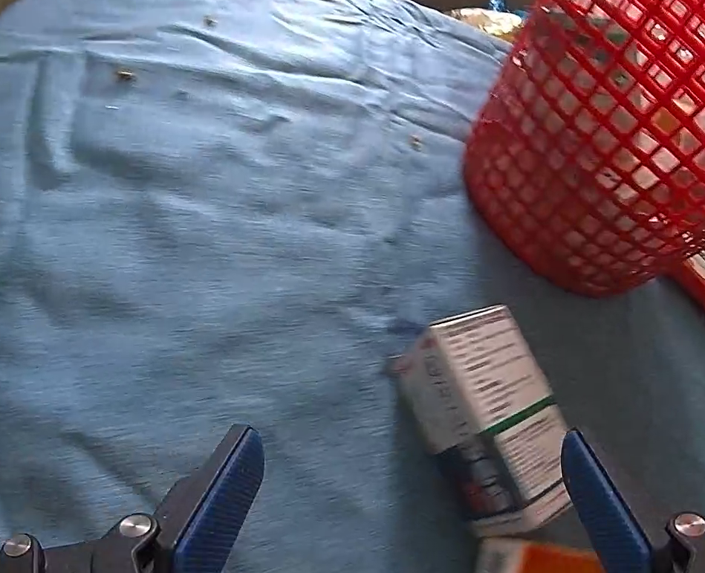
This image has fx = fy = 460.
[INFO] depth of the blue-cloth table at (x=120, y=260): 16.1 centimetres
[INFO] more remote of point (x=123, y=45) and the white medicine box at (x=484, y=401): point (x=123, y=45)
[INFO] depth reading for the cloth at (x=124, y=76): 21.5 centimetres
